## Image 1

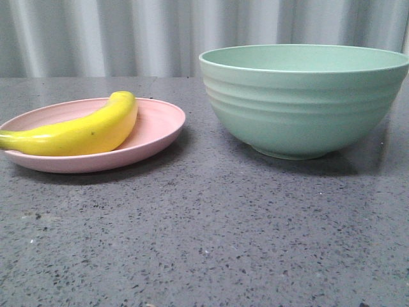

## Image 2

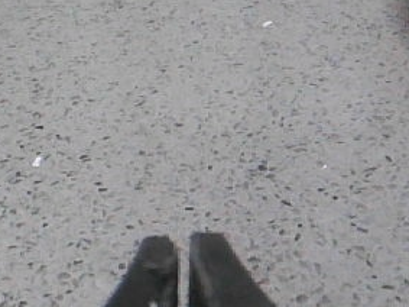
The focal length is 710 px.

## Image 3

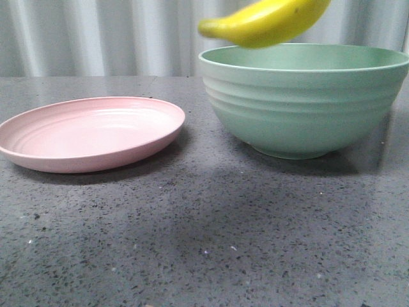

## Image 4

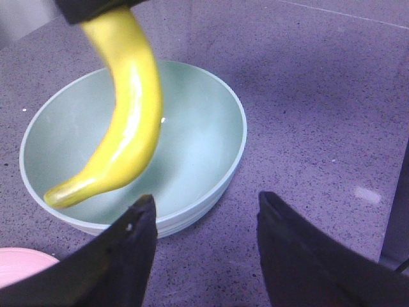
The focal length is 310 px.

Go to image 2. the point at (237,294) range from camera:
9.2cm
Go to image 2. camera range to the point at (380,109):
24.4cm
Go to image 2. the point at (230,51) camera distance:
27.7cm
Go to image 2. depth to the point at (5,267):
18.5cm
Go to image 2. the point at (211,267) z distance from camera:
10.0cm
